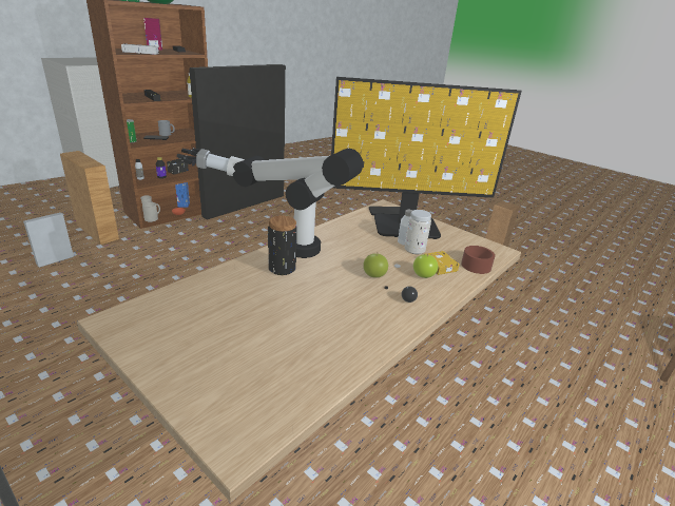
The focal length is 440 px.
(1) Going by depth from the camera, is the jar at <282, 245> the nearer one relative to the surface at <450, 160>?
Solution: yep
(2) Need the closer of the box at <445, 263> and the surface at <441, 191> to the camera.
Solution: the box at <445, 263>
(3) Checking: how far is the surface at <450, 92> from the jar at <282, 245>?
Solution: ~0.70 m
(4) Depth estimate for the surface at <437, 485>, please.
Solution: ~1.46 m
(5) What's the distance to the surface at <299, 248> from the camera position?
Solution: ~1.31 m
(6) How far do you reckon the box at <445, 263> is from the surface at <441, 267>?
Solution: ~0.03 m
